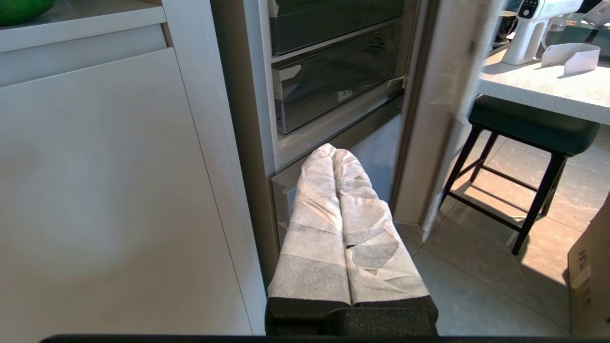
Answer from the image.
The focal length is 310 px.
Prompt: Given 0.6 m, is the surface at (89, 44) nearer the camera than that? Reply YES or NO.
Response: YES

Prompt: Which one is more distant from the lens: the surface at (65, 223) or the surface at (357, 51)?
Response: the surface at (357, 51)

Prompt: What's the z-distance of the fridge drawer at (333, 76) from the camera?
Response: approx. 0.699 m

